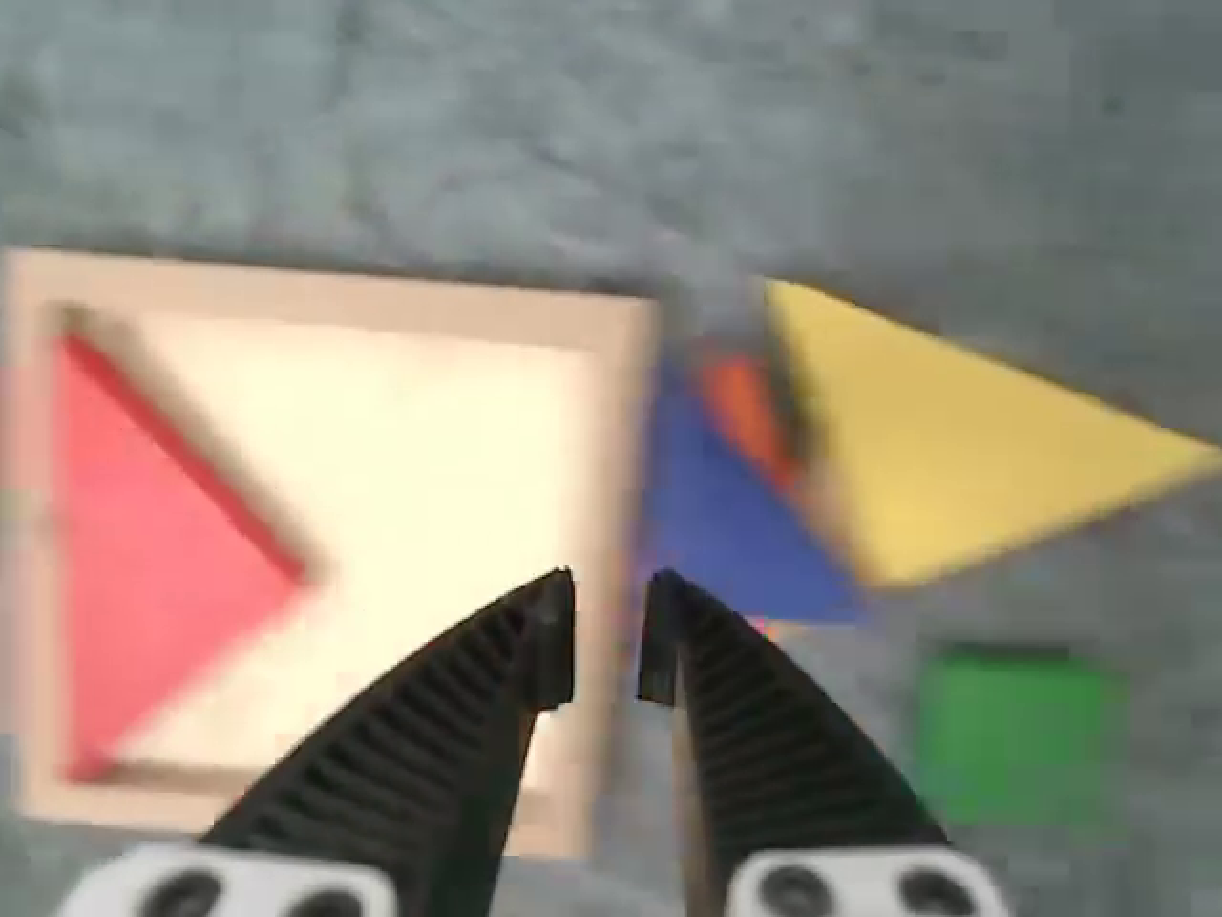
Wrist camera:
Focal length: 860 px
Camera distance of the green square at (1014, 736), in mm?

188 millimeters

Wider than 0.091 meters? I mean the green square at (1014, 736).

No

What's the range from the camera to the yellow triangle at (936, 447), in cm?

17.8 centimeters

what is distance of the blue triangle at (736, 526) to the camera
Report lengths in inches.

7.1 inches

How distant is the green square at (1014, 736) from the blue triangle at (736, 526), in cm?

7.7 centimeters

